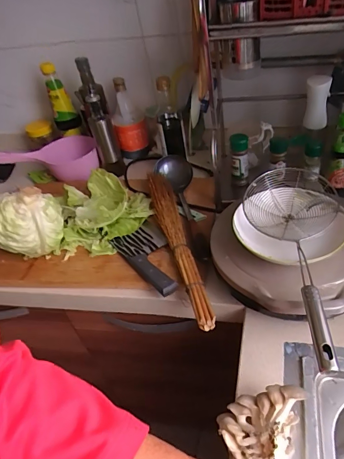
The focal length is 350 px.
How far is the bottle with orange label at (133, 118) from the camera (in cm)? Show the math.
Endpoints: (115, 77), (140, 157)
Actual size ≈ 23.9 cm
Size in the image = √((140 - 115)² + (157 - 77)²) = 84 px
Depth = focal length · actual size / size in the image = 350 · 23.9 / 84 = 99.6 cm
